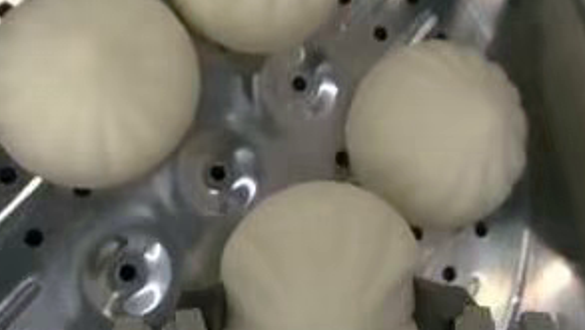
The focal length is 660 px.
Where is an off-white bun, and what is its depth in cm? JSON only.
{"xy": [90, 65], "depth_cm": 21.2}
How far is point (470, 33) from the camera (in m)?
0.281
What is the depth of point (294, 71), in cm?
27.8
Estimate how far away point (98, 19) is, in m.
0.217
